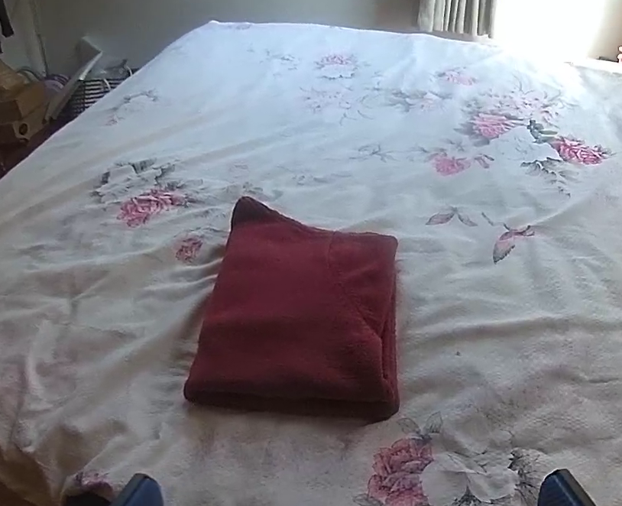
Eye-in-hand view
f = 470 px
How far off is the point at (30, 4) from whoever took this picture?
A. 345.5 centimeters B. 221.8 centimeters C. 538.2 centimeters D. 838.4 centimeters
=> B
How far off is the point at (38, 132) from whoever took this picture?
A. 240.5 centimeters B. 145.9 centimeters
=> A
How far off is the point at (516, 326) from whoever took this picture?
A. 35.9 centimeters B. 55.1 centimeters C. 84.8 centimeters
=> B
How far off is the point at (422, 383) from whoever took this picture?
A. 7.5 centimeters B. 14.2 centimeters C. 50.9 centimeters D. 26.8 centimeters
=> C
